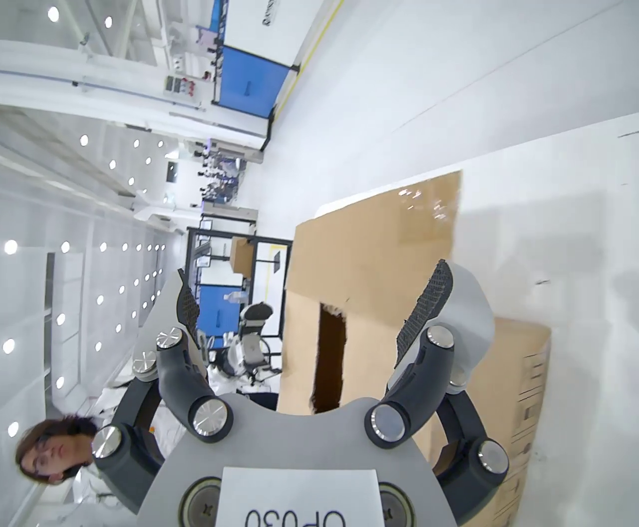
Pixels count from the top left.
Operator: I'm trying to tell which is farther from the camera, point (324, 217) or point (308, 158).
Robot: Point (308, 158).
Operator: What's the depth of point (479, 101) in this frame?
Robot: 89.4 cm.
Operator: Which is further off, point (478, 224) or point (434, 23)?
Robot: Point (434, 23).
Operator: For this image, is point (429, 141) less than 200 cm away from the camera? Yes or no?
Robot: Yes.
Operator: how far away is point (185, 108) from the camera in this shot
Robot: 344.4 cm.
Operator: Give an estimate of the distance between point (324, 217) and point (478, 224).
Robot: 19.0 cm.
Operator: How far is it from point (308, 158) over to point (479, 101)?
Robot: 194.1 cm.
